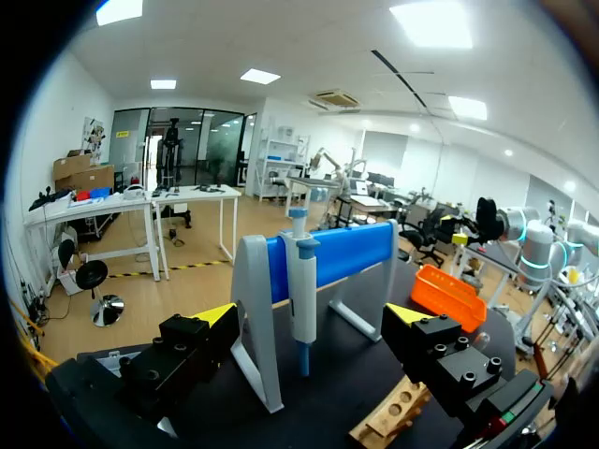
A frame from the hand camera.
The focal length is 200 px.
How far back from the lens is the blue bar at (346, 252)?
~27 centimeters
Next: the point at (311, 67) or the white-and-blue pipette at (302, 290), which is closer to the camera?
the white-and-blue pipette at (302, 290)
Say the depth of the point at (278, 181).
~429 centimeters
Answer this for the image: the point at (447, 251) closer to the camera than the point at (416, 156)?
yes
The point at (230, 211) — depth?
~346 centimeters
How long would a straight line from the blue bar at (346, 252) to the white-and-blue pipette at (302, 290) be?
~10 centimeters
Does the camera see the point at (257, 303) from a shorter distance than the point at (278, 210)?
yes
